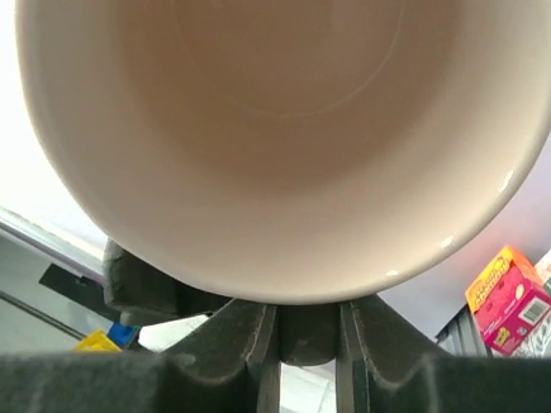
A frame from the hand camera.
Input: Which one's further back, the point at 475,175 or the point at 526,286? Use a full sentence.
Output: Ranking the point at 475,175 and the point at 526,286 by depth, the farther comes out as the point at 526,286.
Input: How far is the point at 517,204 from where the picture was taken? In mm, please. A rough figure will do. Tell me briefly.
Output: The depth of the point at 517,204 is 721mm.
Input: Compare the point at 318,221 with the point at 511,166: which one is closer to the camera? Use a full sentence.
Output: Comparing the point at 318,221 with the point at 511,166, the nearer to the camera is the point at 511,166.
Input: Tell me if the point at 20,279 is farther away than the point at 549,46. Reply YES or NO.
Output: YES.
